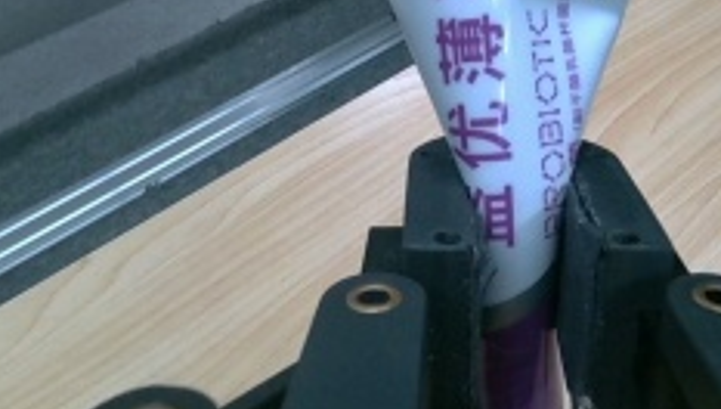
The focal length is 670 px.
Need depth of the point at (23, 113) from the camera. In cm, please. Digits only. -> 131.2
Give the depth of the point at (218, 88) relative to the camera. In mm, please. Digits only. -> 1304
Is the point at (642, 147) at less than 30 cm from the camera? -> no
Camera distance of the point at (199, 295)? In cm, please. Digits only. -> 34.2
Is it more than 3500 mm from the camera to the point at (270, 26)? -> no
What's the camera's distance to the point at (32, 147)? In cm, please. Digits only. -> 125.8
